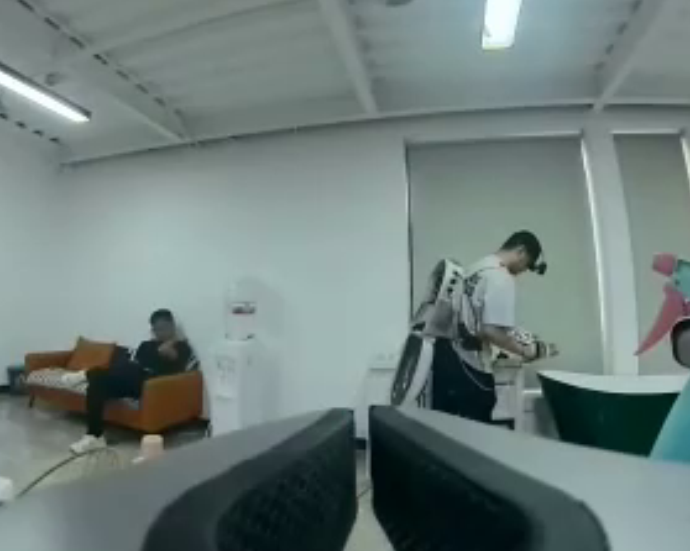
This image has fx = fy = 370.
Distance of the spot at (572, 129) from the lens in feet? Tell me briefly.
Answer: Roughly 8.7 feet from the viewpoint.
How much is the distance from the spot at (505, 337) to the spot at (572, 129) in feet? Tell me briefly.
Answer: Roughly 6.6 feet in a straight line.
Compute the depth of the spot at (35, 282) in camera coordinates. In feet, please. Answer in a sentence.
Answer: Its depth is about 11.5 feet.
Depth to the spot at (132, 23), please. In feet, please. Answer in a sentence.
Answer: I'd say 6.1 feet.
For this image, determine the depth of the spot at (505, 337). In feet, please. Tell me briefly.
Answer: Around 6.0 feet.
Give the depth of the spot at (124, 273) relative to the camera. In feet, please. Tell me briefly.
Answer: Looks like 11.2 feet.
Work out how far the spot at (139, 273) is from the camera's viewpoint. In feet, please. Answer in a sentence.
Answer: The camera is 11.0 feet from the spot at (139, 273).
Give me the range from the camera to the spot at (171, 216). In feet, please. Tell me briefly.
Answer: Maybe 10.9 feet.
